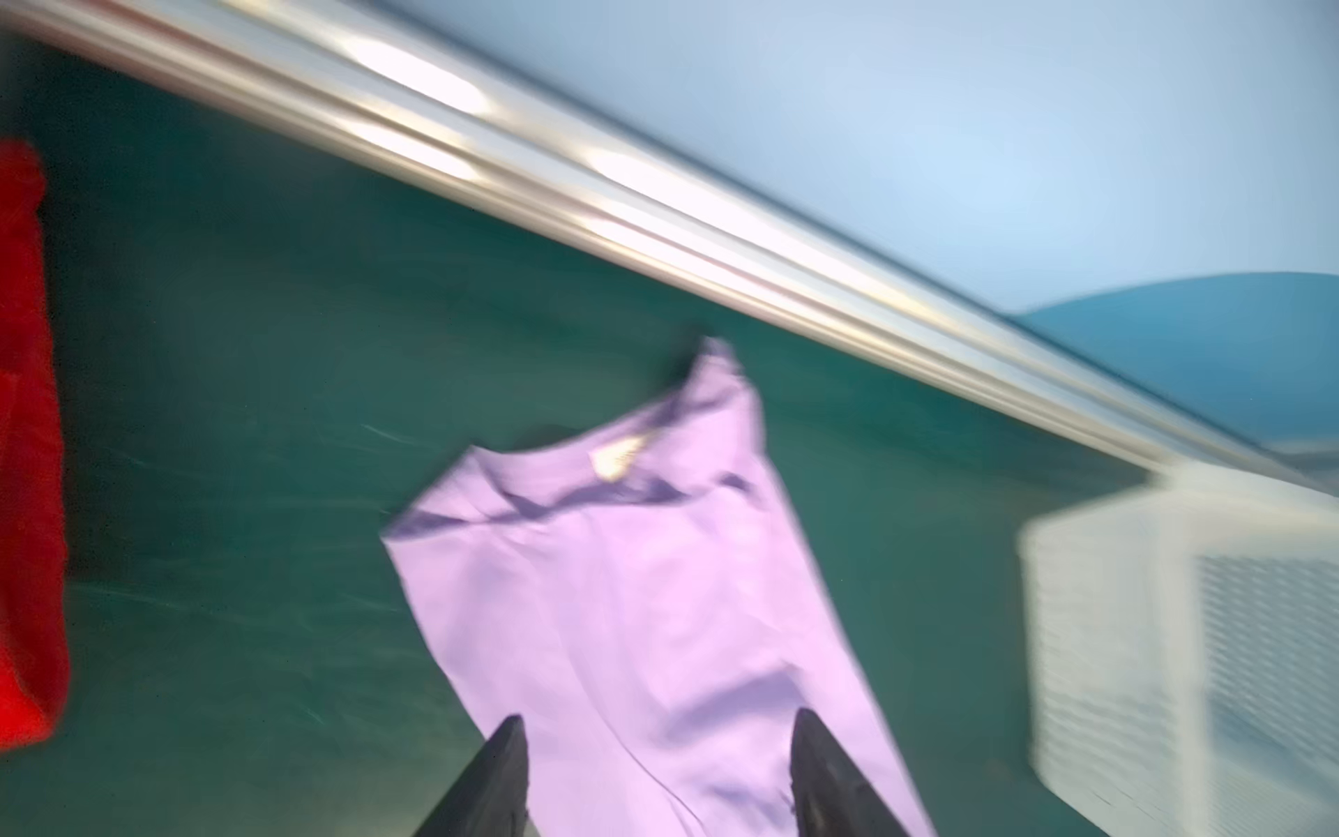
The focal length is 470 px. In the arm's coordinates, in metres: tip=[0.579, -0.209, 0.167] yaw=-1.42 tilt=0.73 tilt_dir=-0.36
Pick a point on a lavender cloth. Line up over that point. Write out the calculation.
Lavender cloth: at (621, 605)
Spot straight below the gripper: (538, 612)
Offset right in the picture ≈ 0.040 m
Offset up in the picture ≈ 0.000 m
Picture right, in the arm's axes = (cos(yaw), sin(yaw)) = (cos(-1.42), sin(-1.42)) = (0.150, -0.989)
Picture up, in the arm's axes = (-sin(yaw), cos(yaw)) = (0.989, 0.150)
Move = offset right · picture right + offset up · picture up = 0.040 · (0.150, -0.989) + 0.000 · (0.989, 0.150) = (0.006, -0.040) m
Goal = tip + move = (0.579, -0.209) + (0.006, -0.040) = (0.585, -0.249) m
Distance to move = √(0.006² + (-0.040)²) = 0.040 m
Lined up before moving (within 0.02 m)? 0.040 ≥ 0.02, so no
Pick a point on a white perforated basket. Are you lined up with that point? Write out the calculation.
White perforated basket: at (1183, 579)
Spot straight below the gripper: (538, 612)
Offset right in the picture ≈ 0.368 m
Offset up in the picture ≈ 0.005 m
Picture right, in the arm's axes = (cos(yaw), sin(yaw)) = (cos(-1.42), sin(-1.42)) = (0.150, -0.989)
Picture up, in the arm's axes = (-sin(yaw), cos(yaw)) = (0.989, 0.150)
Move = offset right · picture right + offset up · picture up = 0.368 · (0.150, -0.989) + 0.005 · (0.989, 0.150) = (0.060, -0.363) m
Goal = tip + move = (0.579, -0.209) + (0.060, -0.363) = (0.639, -0.572) m
Distance to move = √(0.060² + (-0.363)²) = 0.368 m
Lined up (within 0.02 m)? 0.368 ≥ 0.02, so no
